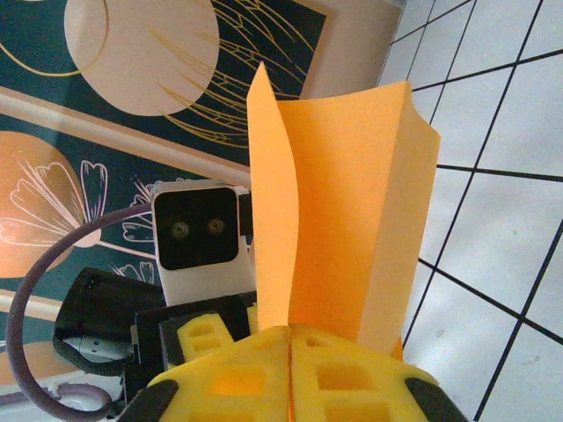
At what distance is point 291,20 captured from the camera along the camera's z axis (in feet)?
2.037

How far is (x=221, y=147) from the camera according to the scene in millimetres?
642

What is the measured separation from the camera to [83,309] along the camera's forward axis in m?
0.223

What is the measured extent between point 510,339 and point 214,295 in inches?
8.31

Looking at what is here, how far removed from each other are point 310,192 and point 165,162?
0.568m

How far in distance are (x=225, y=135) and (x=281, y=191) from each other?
551mm

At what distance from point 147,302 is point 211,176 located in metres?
0.432

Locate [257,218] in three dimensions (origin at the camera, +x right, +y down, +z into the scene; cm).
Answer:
(-0.8, 0.1, 12.2)

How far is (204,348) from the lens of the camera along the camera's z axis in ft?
0.448

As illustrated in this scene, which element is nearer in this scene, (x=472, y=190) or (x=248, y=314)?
(x=248, y=314)

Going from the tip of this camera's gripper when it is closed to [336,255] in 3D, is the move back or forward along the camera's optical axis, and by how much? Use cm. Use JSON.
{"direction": "forward", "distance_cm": 2.3}

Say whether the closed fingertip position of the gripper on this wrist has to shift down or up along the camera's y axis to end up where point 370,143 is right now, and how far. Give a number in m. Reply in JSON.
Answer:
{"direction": "up", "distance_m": 0.057}

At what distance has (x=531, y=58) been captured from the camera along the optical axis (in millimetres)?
297

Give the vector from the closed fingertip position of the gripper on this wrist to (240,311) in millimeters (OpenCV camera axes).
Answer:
(-23, 15, 85)

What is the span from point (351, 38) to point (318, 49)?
2.56 inches

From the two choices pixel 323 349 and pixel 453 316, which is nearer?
pixel 323 349

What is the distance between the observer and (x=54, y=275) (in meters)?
0.626

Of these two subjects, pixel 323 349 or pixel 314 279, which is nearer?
pixel 323 349

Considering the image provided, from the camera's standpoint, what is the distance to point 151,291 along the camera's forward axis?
25.2cm

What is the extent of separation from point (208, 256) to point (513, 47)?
0.338 metres

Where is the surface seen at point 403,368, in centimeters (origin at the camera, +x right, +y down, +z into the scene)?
(2.3, 2.9, 6.6)

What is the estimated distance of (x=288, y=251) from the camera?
0.115 metres

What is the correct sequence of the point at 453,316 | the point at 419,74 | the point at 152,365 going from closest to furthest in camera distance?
the point at 152,365 → the point at 453,316 → the point at 419,74

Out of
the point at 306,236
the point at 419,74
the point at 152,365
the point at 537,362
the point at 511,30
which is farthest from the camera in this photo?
the point at 419,74

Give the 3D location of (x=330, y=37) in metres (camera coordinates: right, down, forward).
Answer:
(0.090, -0.327, 0.636)

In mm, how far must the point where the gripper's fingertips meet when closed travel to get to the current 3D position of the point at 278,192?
48

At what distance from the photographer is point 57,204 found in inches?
24.15
